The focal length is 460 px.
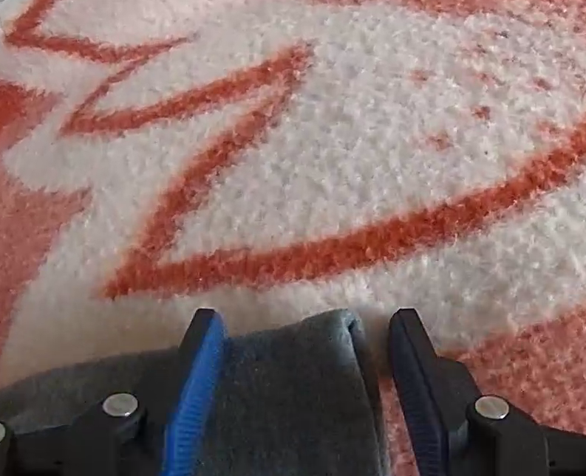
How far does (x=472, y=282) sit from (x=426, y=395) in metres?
0.049

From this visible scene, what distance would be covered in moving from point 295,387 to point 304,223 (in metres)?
0.055

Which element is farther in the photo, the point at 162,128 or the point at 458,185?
the point at 162,128

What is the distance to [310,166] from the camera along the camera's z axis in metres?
0.156

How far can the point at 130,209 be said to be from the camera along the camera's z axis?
0.567 feet

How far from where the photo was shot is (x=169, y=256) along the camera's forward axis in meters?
0.157

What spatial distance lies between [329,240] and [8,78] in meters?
0.245

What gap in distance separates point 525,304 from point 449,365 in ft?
0.128

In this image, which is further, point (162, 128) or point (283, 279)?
point (162, 128)

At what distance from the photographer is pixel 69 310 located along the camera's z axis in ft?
0.527

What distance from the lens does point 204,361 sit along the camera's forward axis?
102 millimetres

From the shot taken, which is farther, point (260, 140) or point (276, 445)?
point (260, 140)

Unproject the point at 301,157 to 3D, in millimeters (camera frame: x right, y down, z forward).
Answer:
(3, -28, 159)

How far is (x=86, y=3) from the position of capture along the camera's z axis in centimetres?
21.9

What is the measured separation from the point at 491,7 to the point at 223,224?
0.479ft

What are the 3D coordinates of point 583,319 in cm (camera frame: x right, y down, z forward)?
(8.1, 2.4, 10.8)

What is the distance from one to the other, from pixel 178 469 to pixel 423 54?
16.3 cm

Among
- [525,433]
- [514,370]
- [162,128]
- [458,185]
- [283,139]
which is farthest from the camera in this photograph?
[162,128]

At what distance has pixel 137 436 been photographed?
0.246 ft

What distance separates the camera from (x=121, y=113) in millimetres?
203

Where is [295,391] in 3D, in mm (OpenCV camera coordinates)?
(1, 40, 114)

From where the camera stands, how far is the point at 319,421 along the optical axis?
0.358 ft

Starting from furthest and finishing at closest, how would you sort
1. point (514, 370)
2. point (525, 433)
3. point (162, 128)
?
1. point (162, 128)
2. point (514, 370)
3. point (525, 433)
